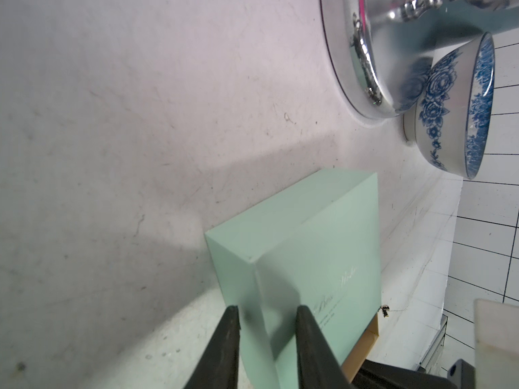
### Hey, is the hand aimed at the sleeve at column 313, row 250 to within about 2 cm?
No

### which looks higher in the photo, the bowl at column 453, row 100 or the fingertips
The bowl at column 453, row 100 is higher in the photo.

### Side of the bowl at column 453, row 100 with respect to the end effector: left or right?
From what I can see, right.

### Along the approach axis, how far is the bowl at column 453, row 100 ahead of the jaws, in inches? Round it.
The bowl at column 453, row 100: 5 in.

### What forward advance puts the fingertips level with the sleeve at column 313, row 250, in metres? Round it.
About 0.01 m, forward only.

